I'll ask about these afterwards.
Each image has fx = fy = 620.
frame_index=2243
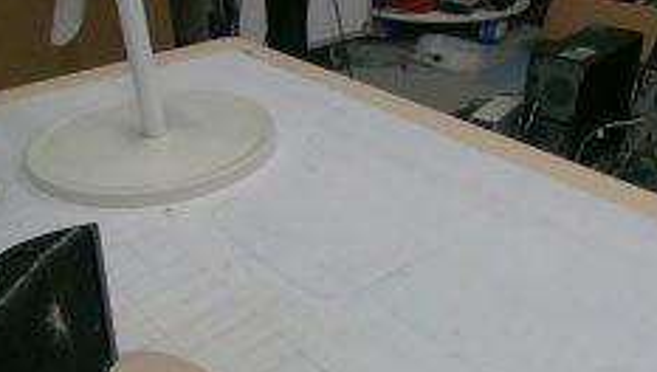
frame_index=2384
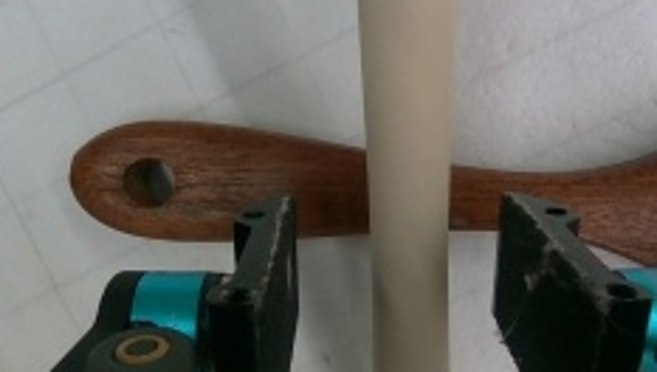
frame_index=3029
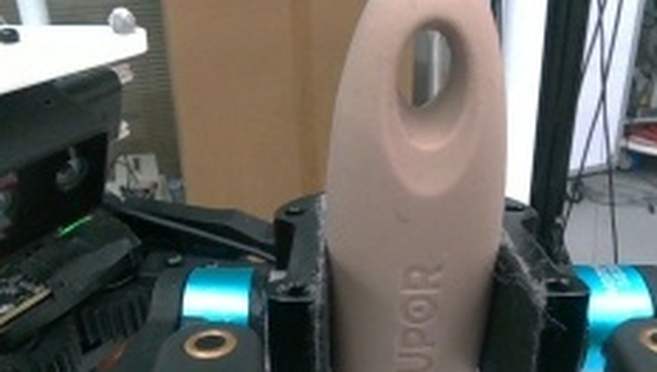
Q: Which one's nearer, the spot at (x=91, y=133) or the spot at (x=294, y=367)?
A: Going with the spot at (x=294, y=367).
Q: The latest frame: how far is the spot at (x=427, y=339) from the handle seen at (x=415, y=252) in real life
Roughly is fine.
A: Close to 14mm.
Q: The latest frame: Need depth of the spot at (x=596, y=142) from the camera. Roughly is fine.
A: Its depth is about 2389mm.
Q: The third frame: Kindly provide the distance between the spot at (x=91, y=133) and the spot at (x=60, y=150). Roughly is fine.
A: ~10mm
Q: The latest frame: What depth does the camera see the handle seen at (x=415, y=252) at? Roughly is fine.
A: Somewhere near 84mm.
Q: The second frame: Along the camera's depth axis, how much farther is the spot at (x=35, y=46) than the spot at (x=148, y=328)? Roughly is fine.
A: That's about 64mm.
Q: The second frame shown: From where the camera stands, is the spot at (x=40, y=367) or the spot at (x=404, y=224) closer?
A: The spot at (x=404, y=224).
